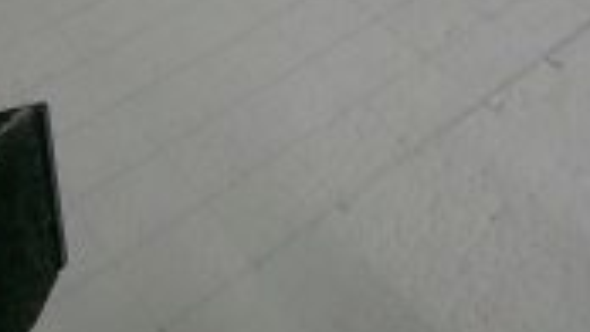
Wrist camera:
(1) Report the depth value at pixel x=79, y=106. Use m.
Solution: approximately 0.190 meters
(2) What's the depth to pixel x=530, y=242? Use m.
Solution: approximately 0.162 meters
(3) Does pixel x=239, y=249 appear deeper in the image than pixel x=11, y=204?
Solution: yes
